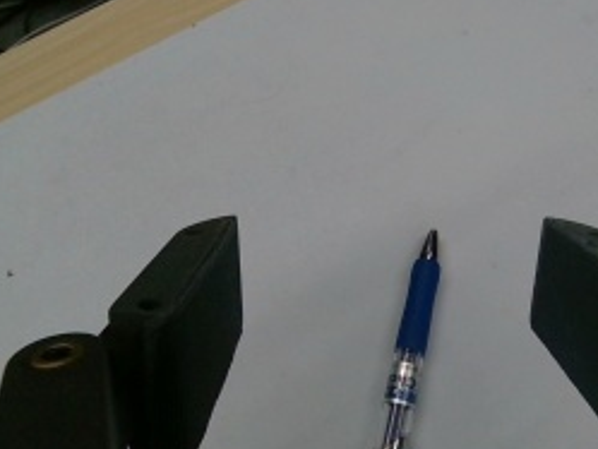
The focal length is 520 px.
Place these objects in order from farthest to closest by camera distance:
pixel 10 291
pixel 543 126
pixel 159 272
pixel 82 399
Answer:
pixel 10 291
pixel 543 126
pixel 159 272
pixel 82 399

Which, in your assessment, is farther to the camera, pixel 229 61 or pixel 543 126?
pixel 229 61

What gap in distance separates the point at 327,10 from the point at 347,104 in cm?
7.6

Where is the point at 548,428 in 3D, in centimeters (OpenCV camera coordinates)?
(8.9, 7.3, 17.3)

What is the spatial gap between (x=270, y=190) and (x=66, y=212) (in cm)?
10.8

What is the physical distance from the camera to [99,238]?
267 millimetres

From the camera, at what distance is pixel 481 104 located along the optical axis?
0.252 m

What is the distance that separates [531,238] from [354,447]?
112 millimetres

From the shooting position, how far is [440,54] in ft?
0.904

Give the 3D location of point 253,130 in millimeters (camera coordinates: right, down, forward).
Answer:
(-23, -48, 279)

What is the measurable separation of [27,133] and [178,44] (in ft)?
0.330

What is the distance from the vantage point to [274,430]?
198mm

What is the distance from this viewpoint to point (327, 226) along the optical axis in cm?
23.8

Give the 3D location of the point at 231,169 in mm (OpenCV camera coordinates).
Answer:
(-33, -27, 269)

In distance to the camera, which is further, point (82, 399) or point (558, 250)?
point (558, 250)

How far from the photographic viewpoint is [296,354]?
0.212m

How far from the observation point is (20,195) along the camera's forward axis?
0.294 m

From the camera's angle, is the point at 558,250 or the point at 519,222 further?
the point at 519,222

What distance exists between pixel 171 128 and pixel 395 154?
12.4cm

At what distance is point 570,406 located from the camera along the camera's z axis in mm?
175

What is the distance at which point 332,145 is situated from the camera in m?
0.262

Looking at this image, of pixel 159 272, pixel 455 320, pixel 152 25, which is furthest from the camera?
pixel 152 25

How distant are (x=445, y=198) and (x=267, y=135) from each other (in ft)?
0.323
